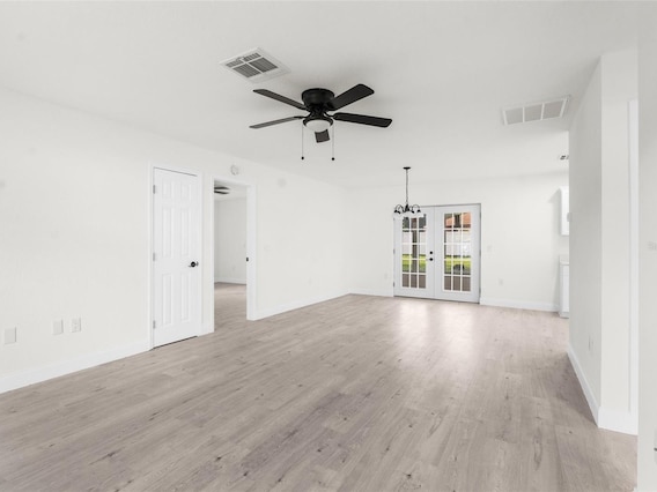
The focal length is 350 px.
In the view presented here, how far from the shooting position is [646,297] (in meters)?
1.60

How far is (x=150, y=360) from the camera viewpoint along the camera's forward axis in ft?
12.4

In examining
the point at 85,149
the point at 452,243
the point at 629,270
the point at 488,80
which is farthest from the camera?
the point at 452,243

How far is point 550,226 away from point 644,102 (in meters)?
5.86

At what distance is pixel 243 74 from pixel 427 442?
116 inches

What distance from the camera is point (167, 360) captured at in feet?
12.4

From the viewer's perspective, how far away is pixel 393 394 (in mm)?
2989

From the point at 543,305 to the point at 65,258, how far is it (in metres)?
7.63

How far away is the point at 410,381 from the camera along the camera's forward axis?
3258 millimetres

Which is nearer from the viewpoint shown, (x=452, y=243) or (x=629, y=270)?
(x=629, y=270)

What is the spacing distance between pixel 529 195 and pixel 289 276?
4.92 meters

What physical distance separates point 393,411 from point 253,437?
42.0 inches

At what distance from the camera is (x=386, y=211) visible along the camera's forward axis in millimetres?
8385

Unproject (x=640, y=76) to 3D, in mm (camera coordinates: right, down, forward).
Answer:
(1466, -798, 1684)

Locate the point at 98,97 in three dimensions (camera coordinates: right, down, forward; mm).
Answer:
(-2114, -1367, 3152)

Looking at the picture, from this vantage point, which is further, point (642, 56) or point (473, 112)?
point (473, 112)

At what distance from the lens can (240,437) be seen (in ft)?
7.60

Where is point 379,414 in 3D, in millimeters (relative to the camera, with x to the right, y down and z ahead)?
(387, 1274, 2652)

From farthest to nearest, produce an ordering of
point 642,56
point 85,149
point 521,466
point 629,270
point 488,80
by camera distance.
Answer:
1. point 85,149
2. point 488,80
3. point 629,270
4. point 521,466
5. point 642,56

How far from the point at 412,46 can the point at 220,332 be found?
4281 mm

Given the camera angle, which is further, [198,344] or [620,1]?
[198,344]

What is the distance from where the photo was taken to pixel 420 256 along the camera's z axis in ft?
26.5

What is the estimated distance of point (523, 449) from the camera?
2.21m
